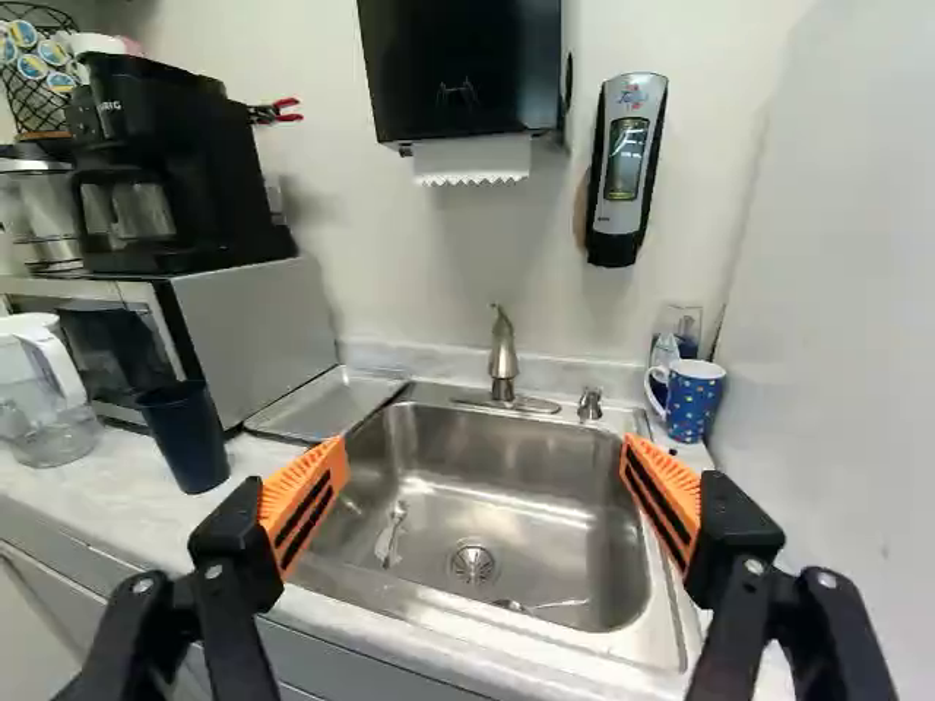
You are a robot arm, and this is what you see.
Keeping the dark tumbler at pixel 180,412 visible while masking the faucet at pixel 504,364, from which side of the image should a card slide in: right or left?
right

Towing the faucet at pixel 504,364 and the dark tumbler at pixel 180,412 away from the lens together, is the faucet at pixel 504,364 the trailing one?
no

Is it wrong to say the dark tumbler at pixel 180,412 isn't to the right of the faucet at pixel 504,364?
no

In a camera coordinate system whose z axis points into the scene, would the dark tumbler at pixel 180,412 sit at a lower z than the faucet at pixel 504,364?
yes

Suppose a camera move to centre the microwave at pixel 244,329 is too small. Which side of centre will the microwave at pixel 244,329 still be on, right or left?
left

